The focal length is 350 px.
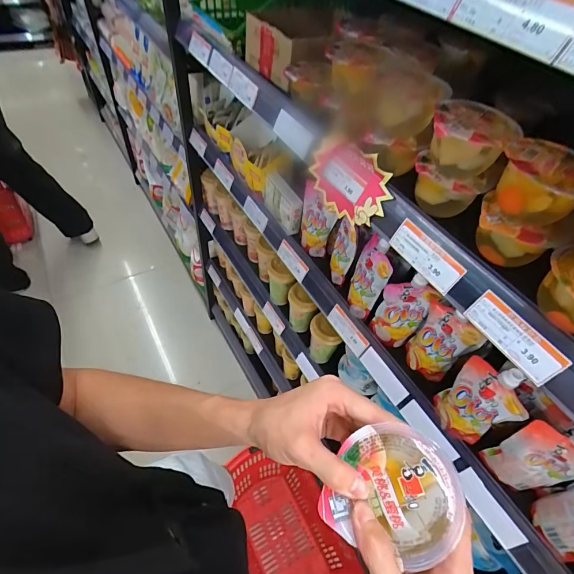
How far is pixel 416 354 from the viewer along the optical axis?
566 millimetres

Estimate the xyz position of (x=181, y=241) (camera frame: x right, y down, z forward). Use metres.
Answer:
(-0.478, -0.208, 1.611)

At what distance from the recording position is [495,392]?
1.430ft

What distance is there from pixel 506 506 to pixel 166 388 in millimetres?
463

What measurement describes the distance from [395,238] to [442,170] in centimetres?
9.1

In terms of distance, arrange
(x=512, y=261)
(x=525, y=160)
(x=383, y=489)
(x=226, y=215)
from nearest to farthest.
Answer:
(x=383, y=489) → (x=525, y=160) → (x=512, y=261) → (x=226, y=215)

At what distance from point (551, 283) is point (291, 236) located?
1.583 ft

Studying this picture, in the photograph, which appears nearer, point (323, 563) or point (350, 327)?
point (350, 327)

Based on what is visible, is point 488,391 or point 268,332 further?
point 268,332

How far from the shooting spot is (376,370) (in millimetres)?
597

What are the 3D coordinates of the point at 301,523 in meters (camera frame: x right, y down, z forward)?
(0.046, 0.776, 1.163)

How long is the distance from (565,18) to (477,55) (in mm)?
334

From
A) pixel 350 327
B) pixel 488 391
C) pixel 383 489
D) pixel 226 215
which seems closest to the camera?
pixel 383 489

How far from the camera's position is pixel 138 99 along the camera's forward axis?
4.291ft

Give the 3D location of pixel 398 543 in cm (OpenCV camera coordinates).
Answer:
(7.6, 17.4, 24.0)

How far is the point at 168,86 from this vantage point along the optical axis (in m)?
1.060

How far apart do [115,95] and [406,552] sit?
1882 millimetres

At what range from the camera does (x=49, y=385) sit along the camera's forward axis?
295 millimetres

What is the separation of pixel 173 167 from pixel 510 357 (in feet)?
4.114

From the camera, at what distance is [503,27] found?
0.265 meters

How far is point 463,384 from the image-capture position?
1.564 ft

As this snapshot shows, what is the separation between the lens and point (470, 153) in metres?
0.354

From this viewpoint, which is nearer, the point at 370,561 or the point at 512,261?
the point at 370,561
